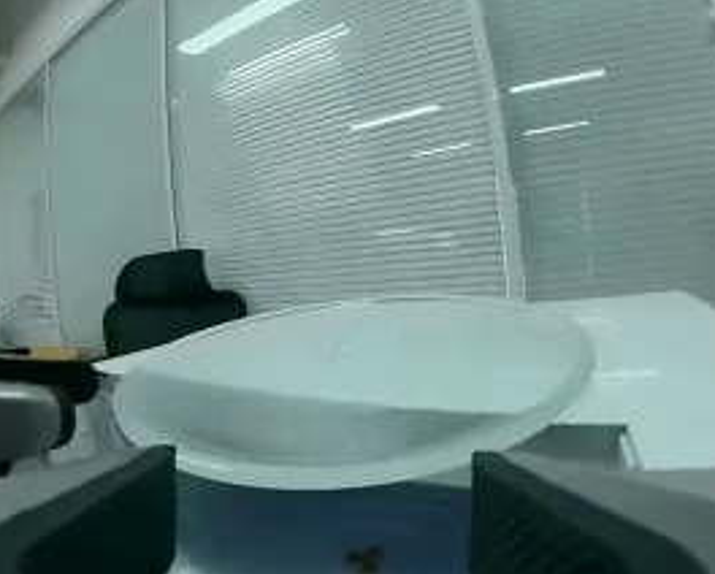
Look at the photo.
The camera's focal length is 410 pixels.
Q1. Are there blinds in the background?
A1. Yes, there are blinds behind the glass panels.

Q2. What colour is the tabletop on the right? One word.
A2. White

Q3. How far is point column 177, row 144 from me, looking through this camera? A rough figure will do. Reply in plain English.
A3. Maybe 1.3 meters.

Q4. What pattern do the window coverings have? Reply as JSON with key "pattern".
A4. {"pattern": "horizontal stripes"}

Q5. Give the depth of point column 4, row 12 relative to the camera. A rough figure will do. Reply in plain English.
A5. It's about 1.9 meters away.

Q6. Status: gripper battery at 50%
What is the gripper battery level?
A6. It is at 50%.

